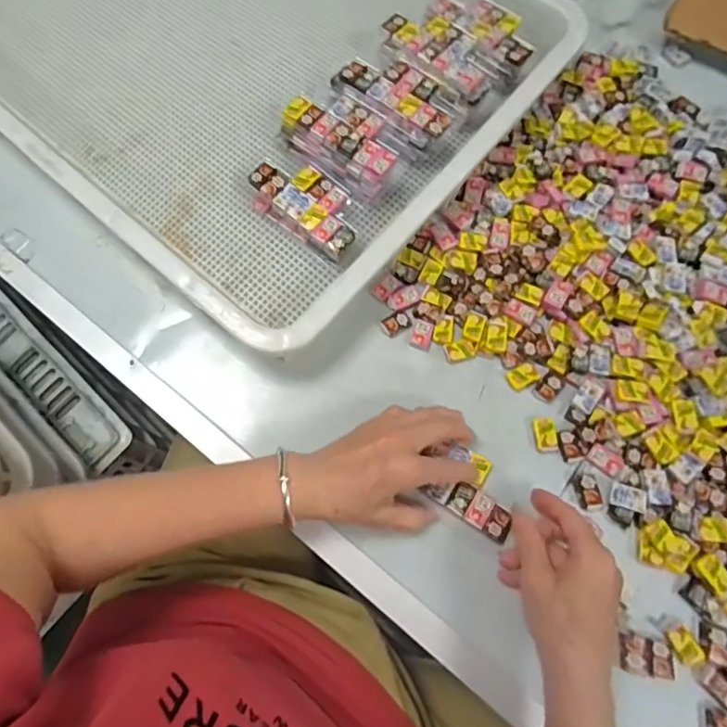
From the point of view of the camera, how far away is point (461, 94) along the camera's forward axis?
515 millimetres

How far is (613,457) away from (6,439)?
552mm

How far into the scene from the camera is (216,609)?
0.426 m

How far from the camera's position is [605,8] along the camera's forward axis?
25.13 inches

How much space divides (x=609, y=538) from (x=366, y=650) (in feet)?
0.705

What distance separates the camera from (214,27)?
22.48 inches

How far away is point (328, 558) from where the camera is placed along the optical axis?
1.474ft

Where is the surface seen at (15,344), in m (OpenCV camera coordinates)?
(-0.500, -0.028, 0.710)

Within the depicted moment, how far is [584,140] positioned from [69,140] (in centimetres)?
54.0

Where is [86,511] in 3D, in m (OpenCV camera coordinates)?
(-0.179, 0.094, 0.334)

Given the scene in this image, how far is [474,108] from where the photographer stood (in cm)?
52.2

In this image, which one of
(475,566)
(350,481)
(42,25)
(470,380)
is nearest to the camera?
(350,481)

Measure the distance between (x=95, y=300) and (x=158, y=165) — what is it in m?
0.156

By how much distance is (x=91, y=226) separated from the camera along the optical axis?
20.29 inches

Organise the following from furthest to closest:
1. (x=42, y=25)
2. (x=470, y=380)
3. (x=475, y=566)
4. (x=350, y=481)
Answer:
(x=42, y=25), (x=470, y=380), (x=475, y=566), (x=350, y=481)

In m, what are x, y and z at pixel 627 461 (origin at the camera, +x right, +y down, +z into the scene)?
(0.215, 0.078, 0.489)

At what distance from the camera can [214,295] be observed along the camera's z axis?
43.9 cm

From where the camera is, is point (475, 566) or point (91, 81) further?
point (91, 81)

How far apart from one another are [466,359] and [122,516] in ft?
1.033

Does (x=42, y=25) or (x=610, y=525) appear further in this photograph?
(x=42, y=25)

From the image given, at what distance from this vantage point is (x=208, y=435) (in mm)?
476

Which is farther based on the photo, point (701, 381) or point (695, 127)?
point (695, 127)
